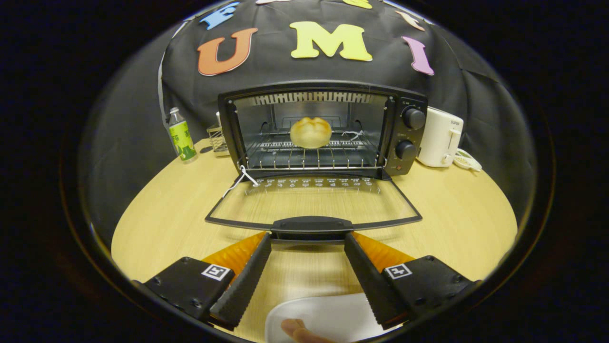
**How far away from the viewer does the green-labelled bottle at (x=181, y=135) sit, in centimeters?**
32.1

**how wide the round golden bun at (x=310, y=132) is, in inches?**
2.7

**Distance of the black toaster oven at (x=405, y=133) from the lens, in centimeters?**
20.6

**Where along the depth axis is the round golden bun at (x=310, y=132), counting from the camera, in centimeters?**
23.3

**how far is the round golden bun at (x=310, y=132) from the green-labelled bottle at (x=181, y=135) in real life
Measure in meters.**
0.387

